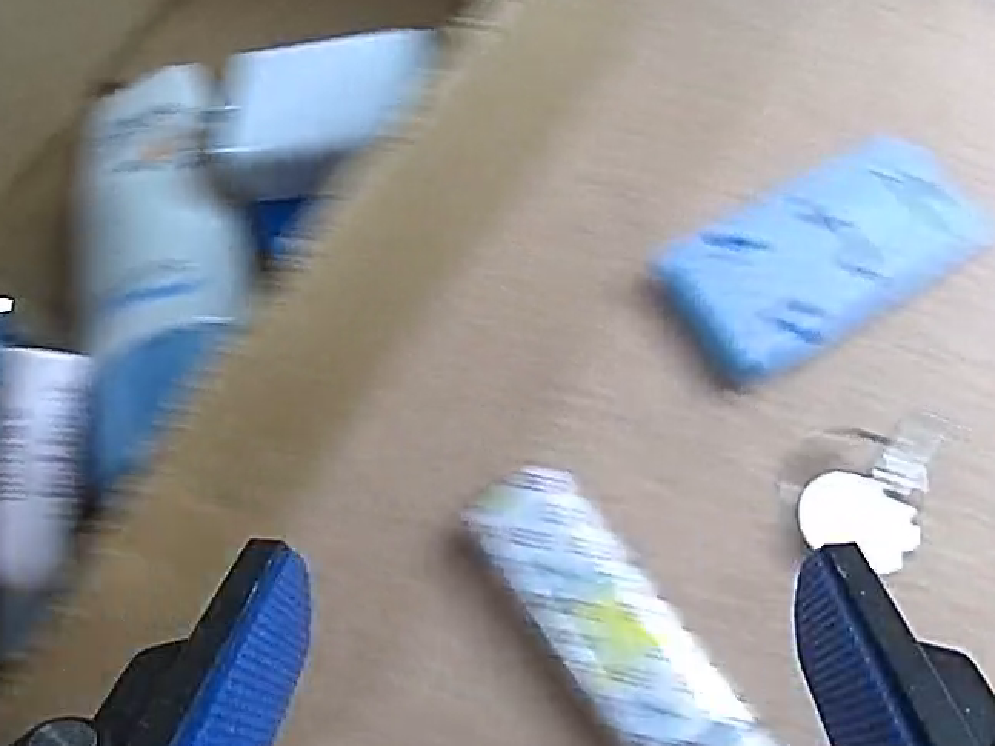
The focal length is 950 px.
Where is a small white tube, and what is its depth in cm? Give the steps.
Location: (623, 645)
Edge pixels: (568, 693), (675, 610)
Apparent size = √((675 - 568)² + (693 - 610)²) = 135 px
Actual size ≈ 2.6 cm
Distance from the camera = focal length · actual size / apparent size = 950 · 2.6 / 135 = 18.3 cm
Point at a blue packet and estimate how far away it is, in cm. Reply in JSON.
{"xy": [823, 260], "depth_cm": 21.6}
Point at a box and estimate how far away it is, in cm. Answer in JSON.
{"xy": [392, 260], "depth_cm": 19.7}
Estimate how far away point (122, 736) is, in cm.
7.6
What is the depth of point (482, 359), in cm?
22.2
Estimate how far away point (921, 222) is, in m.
0.219
